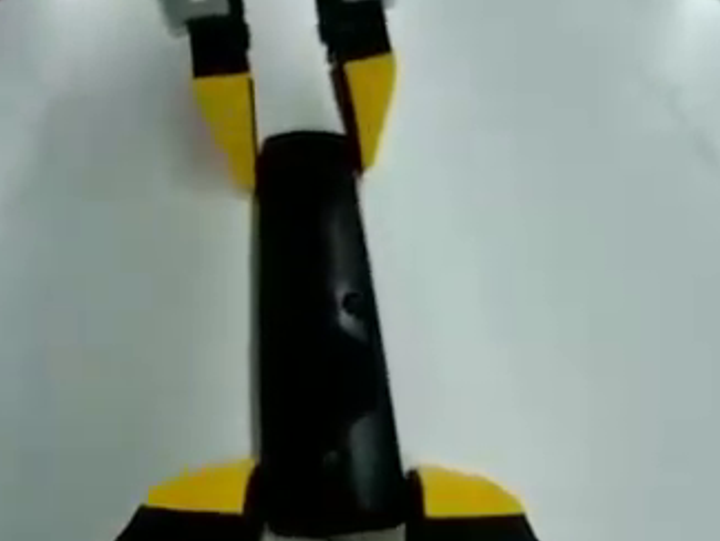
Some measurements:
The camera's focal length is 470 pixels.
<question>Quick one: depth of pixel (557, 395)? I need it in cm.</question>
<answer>about 15.4 centimetres</answer>
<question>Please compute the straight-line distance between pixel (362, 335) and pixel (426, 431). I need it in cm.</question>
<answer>about 4.0 centimetres</answer>
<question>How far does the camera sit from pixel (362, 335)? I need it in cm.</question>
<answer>about 13.3 centimetres</answer>
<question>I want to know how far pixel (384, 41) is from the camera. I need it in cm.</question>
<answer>about 16.6 centimetres</answer>
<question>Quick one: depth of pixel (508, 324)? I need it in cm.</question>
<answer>about 16.8 centimetres</answer>
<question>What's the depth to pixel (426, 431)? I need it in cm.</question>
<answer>about 14.3 centimetres</answer>
